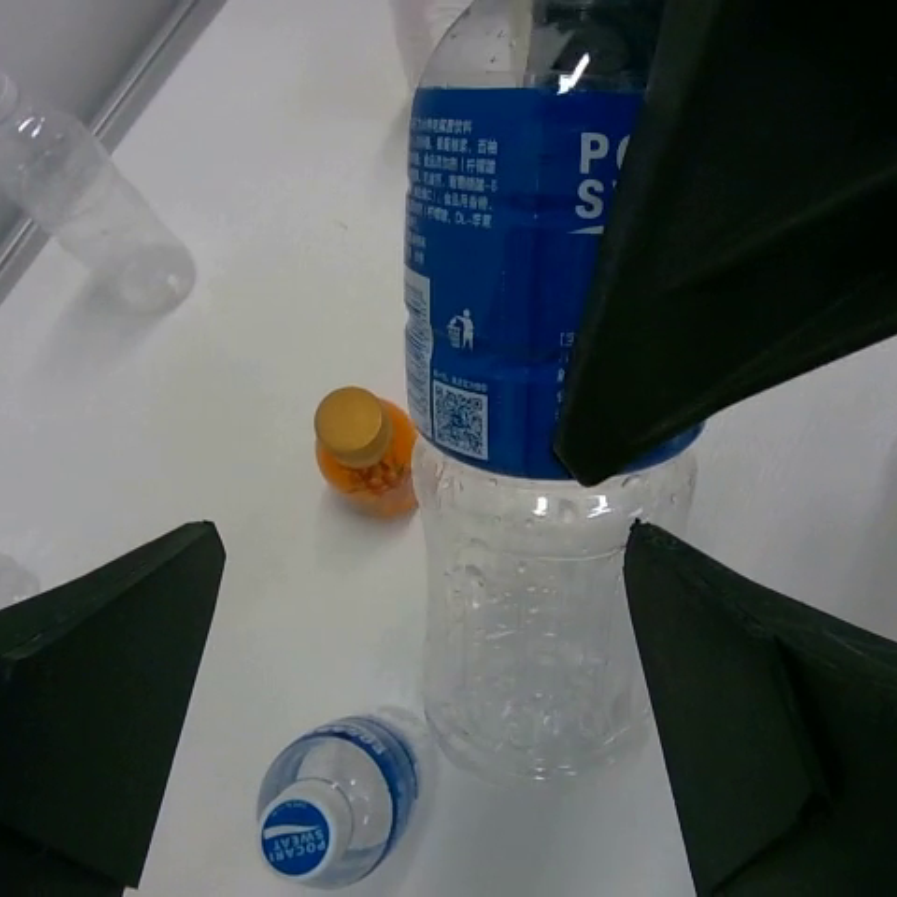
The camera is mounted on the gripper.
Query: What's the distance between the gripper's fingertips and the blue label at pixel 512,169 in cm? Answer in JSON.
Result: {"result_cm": 7.3}
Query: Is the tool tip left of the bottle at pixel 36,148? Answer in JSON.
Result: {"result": false}
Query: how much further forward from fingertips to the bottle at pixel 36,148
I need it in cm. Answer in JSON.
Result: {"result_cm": 31.9}
